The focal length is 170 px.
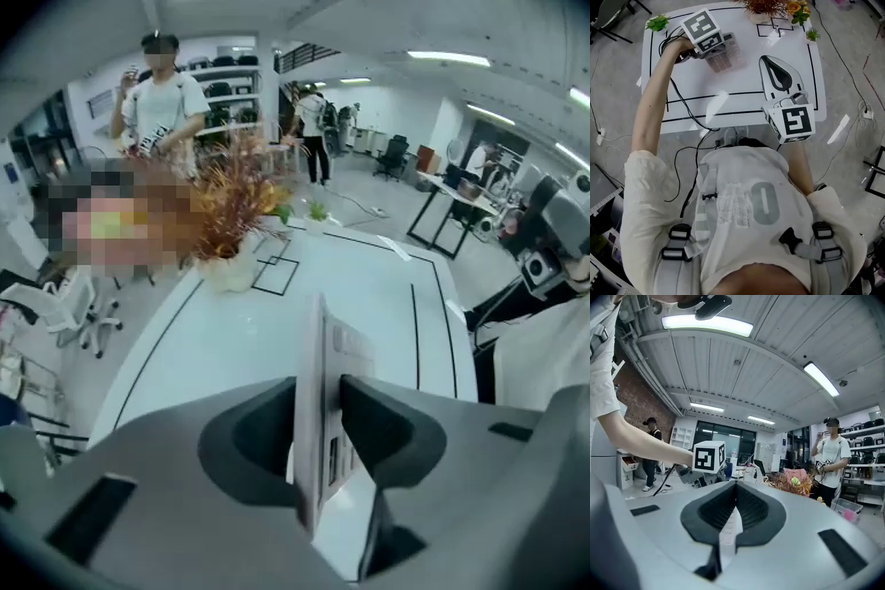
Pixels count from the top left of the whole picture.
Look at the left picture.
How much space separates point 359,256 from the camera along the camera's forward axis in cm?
38.4

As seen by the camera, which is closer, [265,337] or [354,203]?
[265,337]

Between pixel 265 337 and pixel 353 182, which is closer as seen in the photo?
pixel 265 337

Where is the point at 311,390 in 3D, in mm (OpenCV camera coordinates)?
(7, 46, 78)

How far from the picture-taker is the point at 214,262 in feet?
0.869

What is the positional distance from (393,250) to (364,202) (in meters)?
2.475

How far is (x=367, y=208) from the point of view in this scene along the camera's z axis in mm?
2220

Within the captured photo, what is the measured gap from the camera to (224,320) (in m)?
0.294

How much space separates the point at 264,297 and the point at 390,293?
0.807 ft

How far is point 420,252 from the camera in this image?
15.53 inches

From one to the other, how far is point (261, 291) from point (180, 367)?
0.624 ft

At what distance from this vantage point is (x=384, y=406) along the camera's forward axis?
68 mm

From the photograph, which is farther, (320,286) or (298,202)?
(298,202)

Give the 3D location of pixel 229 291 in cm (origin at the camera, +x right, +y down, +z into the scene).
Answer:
(-12.9, -0.8, 33.2)

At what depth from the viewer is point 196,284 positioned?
1.129 feet

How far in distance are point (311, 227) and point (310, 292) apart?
0.191 meters

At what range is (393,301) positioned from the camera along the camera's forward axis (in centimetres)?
30.5

